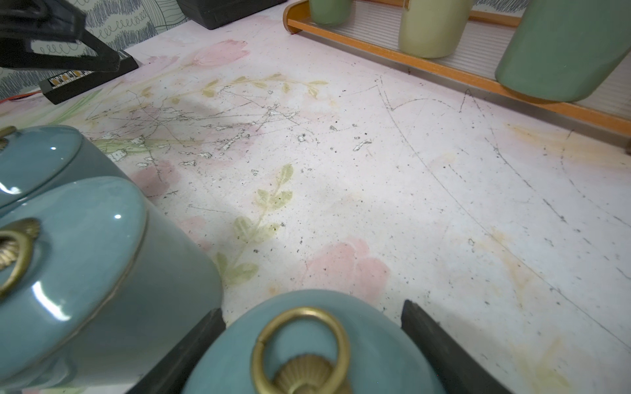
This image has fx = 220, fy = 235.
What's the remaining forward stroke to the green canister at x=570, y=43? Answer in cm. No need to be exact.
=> roughly 14 centimeters
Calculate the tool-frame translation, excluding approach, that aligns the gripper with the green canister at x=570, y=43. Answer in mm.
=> right by 201 millimeters, up by 108 millimeters
